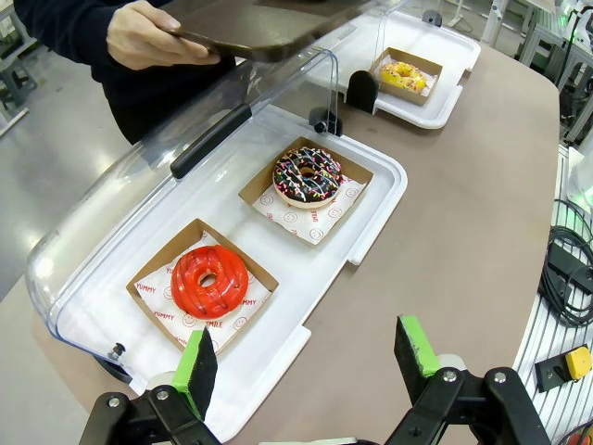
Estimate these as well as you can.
Where along the depth axis is the sprinkled donut at (308, 176), counting from the camera in centimetres? Round it. Digits only.
Answer:
45
Which would the camera see as farther away: the red glazed donut at (209, 281) or the spot at (359, 83)?
Answer:
spot at (359, 83)
Given the yellow donut at (402, 74) and the spot at (51, 128), return the one closer to the camera.
Answer:
yellow donut at (402, 74)
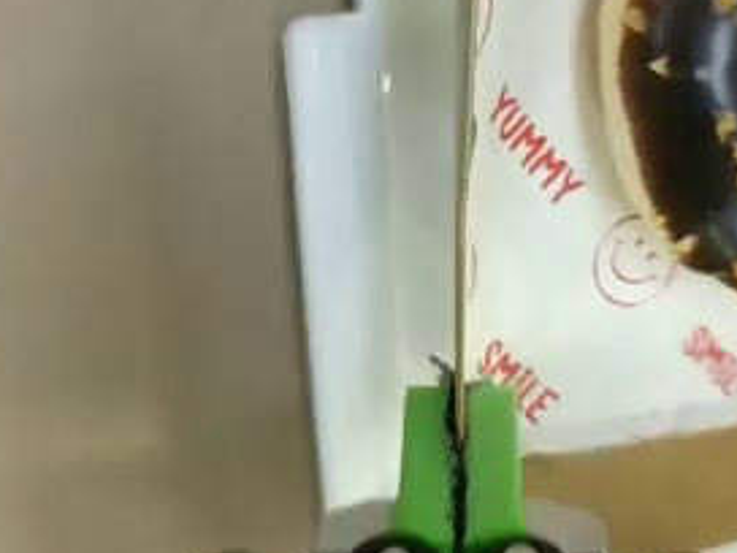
Where along the depth axis is the spot at (537, 323), counting from the camera in centimetres? Round it. Digits only.
Answer:
21
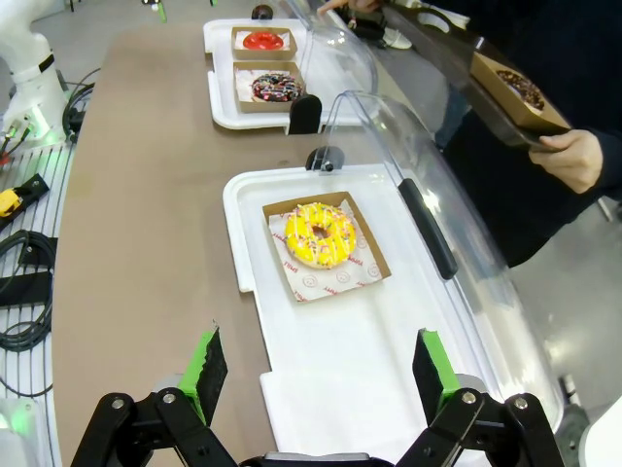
Where along the depth axis is the red donut at (261, 40), counting from the camera in centimetres? Round it. Digits only.
Answer:
71
